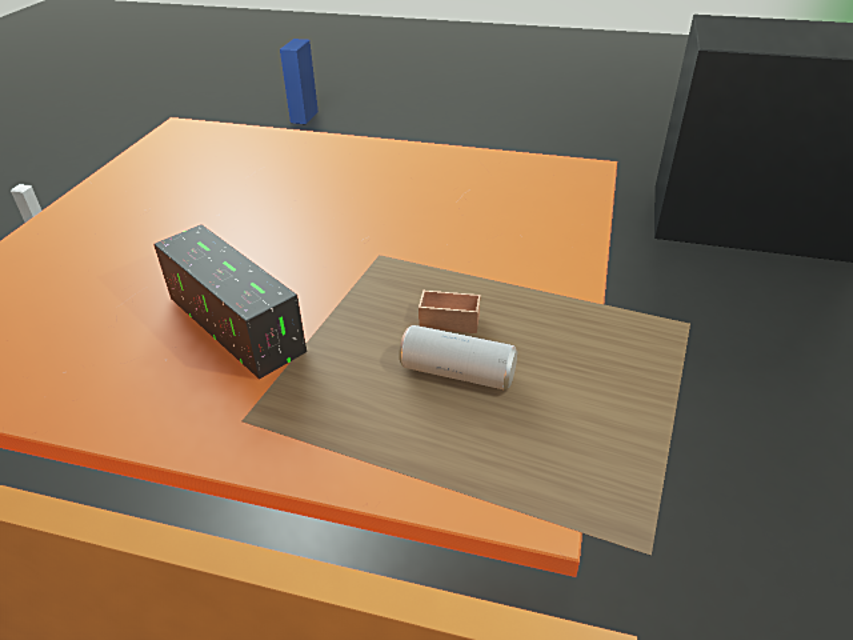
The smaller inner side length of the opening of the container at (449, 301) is 33 millimetres.
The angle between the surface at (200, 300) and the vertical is 0 degrees.
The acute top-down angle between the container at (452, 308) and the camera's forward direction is 81 degrees.
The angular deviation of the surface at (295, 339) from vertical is 0 degrees.
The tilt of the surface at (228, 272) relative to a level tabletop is 0 degrees.
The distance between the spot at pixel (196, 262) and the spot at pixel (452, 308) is 335 millimetres.
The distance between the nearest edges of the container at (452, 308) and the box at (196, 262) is 149 millimetres.
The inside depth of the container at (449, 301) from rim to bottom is 33 millimetres.
